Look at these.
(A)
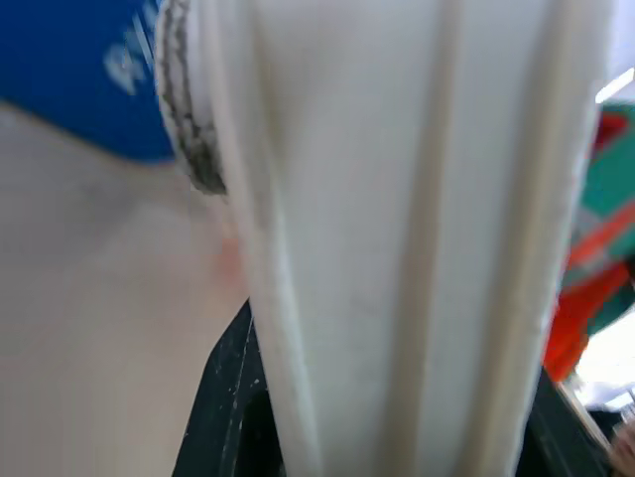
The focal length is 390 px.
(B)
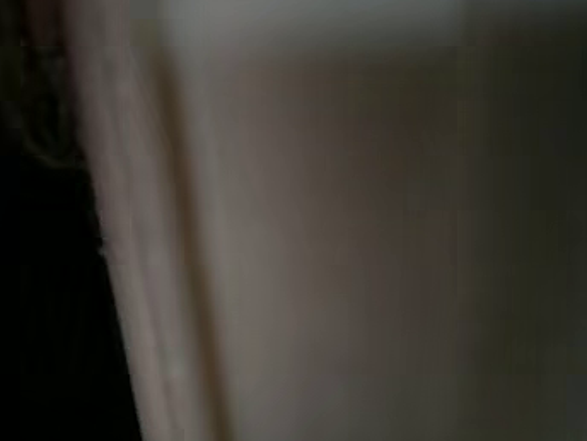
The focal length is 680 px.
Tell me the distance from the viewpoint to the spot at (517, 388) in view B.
About 52mm
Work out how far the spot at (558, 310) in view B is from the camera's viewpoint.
About 51mm
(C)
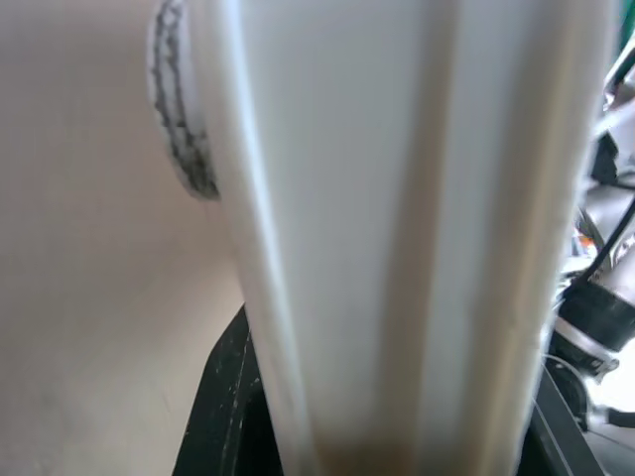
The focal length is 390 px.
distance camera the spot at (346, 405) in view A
About 59mm
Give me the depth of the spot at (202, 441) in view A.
About 56mm
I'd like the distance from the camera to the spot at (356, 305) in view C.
About 54mm
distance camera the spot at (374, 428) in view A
About 60mm
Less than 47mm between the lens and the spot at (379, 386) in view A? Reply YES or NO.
NO
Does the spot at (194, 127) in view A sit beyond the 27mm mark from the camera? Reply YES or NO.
YES
